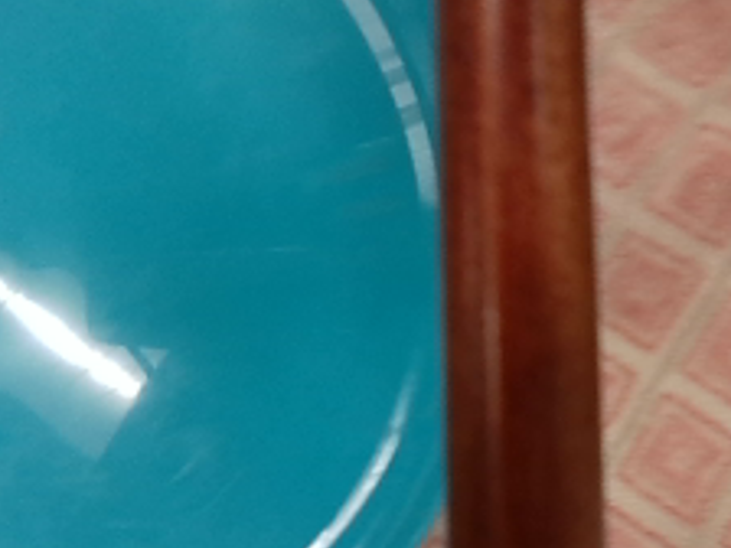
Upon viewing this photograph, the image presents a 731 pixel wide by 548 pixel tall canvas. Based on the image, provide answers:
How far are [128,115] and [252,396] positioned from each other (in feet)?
0.173

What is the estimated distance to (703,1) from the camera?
0.577 feet

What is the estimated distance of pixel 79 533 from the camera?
181 millimetres

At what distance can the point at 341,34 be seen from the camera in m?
0.174

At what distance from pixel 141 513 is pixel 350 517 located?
3.7cm

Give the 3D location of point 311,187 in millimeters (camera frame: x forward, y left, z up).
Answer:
(176, 9, 15)

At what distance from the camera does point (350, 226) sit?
0.176m

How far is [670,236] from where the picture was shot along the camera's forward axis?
0.178 m

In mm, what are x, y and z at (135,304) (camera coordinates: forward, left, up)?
(179, 40, -6)

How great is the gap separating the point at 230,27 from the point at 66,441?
7.8 centimetres

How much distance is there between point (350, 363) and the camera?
0.583 ft

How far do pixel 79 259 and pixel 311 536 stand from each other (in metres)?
0.064

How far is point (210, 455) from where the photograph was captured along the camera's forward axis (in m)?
0.180

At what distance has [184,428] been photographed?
0.590 ft

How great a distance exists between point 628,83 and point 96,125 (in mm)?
94

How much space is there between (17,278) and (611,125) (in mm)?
109

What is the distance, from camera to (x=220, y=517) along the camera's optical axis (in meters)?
0.180

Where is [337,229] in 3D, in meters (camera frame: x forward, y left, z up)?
(0.176, 0.005, 0.008)
